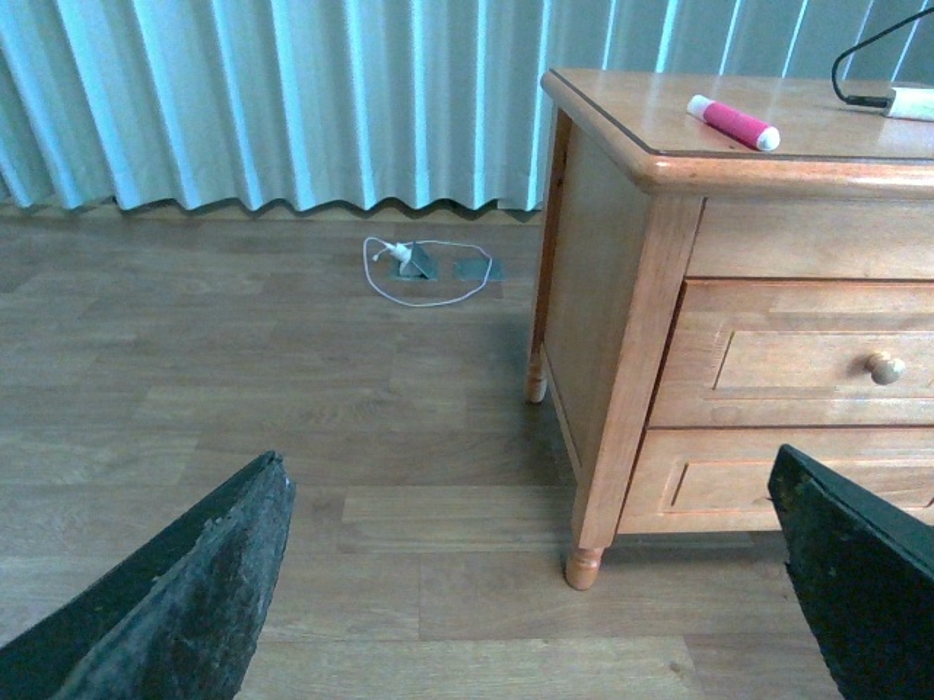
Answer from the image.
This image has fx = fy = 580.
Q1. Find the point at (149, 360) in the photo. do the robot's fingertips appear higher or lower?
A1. Lower.

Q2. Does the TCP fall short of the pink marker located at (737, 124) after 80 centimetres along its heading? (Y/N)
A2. N.

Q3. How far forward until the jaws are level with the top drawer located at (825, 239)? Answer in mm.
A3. About 338 millimetres.

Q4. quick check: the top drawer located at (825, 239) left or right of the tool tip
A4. Right.

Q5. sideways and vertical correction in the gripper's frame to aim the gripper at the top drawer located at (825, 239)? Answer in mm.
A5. Right: 259 millimetres, down: 69 millimetres.

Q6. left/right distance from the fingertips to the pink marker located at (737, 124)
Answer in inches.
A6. Right: 7.4 inches.

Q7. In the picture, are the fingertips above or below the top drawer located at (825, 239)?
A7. Below.

